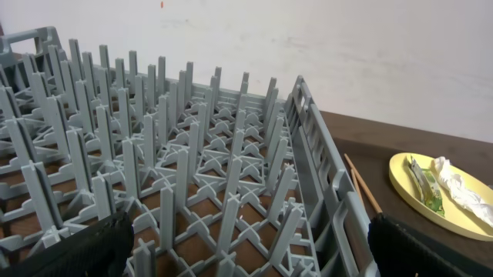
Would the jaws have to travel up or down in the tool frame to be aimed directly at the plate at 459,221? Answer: down
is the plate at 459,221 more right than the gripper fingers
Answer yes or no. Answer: yes
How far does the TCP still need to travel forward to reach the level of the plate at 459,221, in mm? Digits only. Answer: 201
